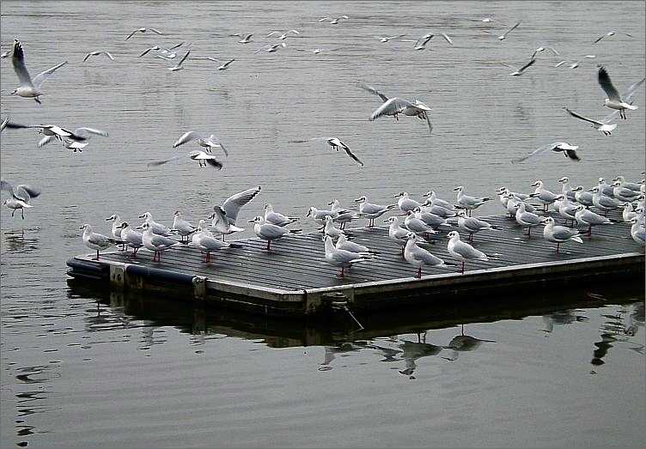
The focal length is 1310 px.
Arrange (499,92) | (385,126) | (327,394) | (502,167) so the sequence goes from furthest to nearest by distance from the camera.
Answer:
(499,92)
(385,126)
(502,167)
(327,394)

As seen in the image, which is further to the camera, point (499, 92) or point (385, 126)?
point (499, 92)

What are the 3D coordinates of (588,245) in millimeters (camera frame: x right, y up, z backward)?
(3220, -250, -15852)

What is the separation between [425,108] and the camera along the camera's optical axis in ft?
53.1

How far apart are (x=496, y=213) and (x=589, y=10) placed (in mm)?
48632

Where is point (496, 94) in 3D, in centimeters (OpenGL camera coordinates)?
(478, 359, -3597)

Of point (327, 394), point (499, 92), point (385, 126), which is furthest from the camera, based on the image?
point (499, 92)

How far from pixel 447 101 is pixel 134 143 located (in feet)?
33.2

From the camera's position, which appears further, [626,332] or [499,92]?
[499,92]

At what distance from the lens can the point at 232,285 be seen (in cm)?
1363

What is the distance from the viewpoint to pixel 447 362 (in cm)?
1261

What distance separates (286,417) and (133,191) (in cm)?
1142

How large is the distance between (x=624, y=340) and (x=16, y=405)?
244 inches

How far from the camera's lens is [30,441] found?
34.1 feet

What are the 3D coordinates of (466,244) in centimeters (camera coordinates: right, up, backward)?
(165, -23, -1503)

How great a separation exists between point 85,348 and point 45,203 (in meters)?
8.09

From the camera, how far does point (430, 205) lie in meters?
16.9

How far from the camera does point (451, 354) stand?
42.2ft

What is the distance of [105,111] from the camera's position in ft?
101

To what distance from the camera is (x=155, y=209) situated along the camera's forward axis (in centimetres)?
2011

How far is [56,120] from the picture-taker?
29.0m

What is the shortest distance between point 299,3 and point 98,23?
19.3 meters

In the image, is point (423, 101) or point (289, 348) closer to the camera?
point (289, 348)
